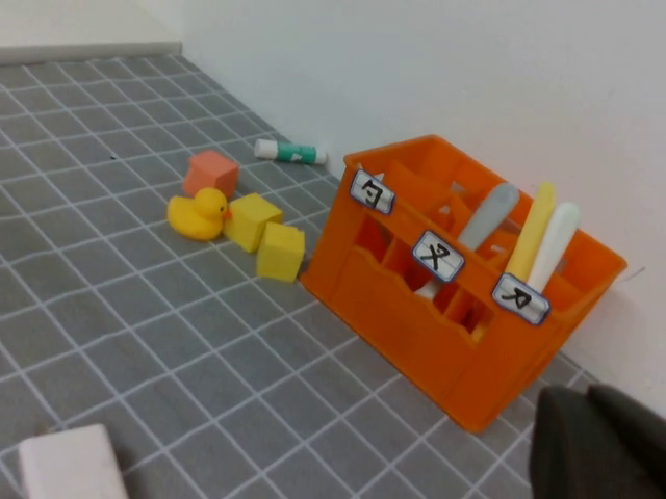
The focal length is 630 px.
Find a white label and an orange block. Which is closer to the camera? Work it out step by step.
White label: at (512, 293), depth ~ 41.4 cm
Orange block: at (211, 171), depth ~ 57.6 cm
Depths: 41.4 < 57.6
Answer: white label
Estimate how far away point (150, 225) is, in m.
0.535
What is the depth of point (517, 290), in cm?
41.3
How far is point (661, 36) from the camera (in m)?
0.471
